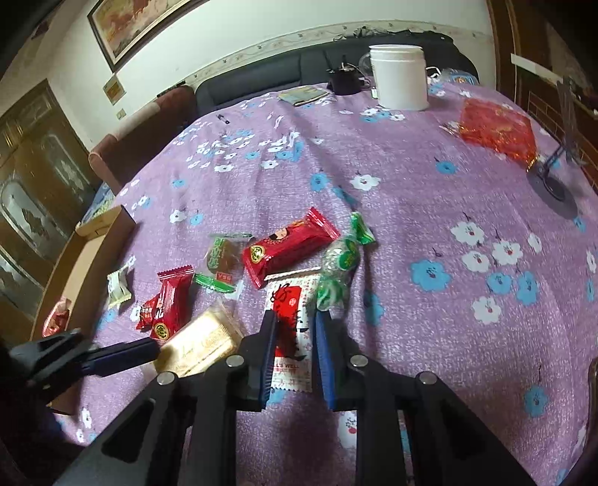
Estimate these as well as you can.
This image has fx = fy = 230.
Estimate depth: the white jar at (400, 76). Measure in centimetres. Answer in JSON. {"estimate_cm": 21.9}
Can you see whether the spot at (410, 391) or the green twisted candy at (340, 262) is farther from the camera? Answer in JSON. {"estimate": "green twisted candy at (340, 262)"}
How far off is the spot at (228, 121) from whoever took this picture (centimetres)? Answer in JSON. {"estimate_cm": 45.2}
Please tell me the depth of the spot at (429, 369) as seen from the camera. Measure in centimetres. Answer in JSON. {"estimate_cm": 9.6}
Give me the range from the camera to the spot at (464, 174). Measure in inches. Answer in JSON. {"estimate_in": 6.4}
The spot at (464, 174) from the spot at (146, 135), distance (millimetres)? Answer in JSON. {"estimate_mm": 1626}
